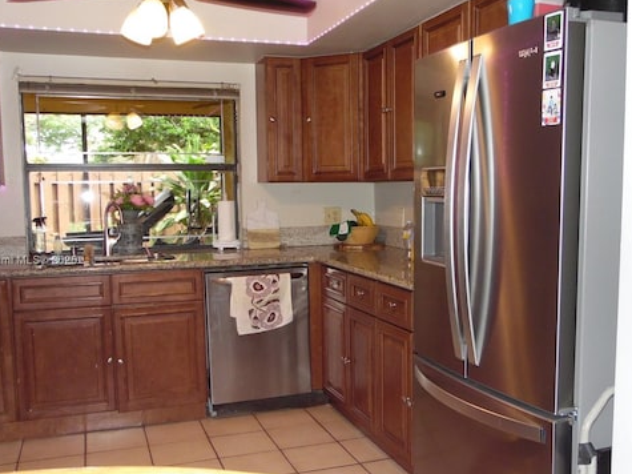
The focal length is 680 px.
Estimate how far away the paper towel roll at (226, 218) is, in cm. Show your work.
Edge pixels: (226, 200), (226, 241)
Real size ≈ 26.9 cm
Apparent size = 241 - 200 = 41 px
Distance from the camera = focal length × real size / apparent size = 680 × 26.9 / 41 = 446.1 cm
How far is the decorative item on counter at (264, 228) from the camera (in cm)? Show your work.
Edge pixels: (261, 201), (261, 248)
Real size ≈ 31.7 cm
Apparent size = 248 - 201 = 47 px
Distance from the camera = focal length × real size / apparent size = 680 × 31.7 / 47 = 458.6 cm
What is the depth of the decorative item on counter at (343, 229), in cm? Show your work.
Edge pixels: (330, 226), (357, 226)
Real size ≈ 17.5 cm
Apparent size = 357 - 330 = 27 px
Distance from the camera = focal length × real size / apparent size = 680 × 17.5 / 27 = 440.7 cm
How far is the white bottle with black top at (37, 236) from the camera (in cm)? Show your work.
Edge pixels: (38, 216), (38, 253)
Real size ≈ 22.7 cm
Apparent size = 253 - 216 = 37 px
Distance from the camera = focal length × real size / apparent size = 680 × 22.7 / 37 = 417.2 cm
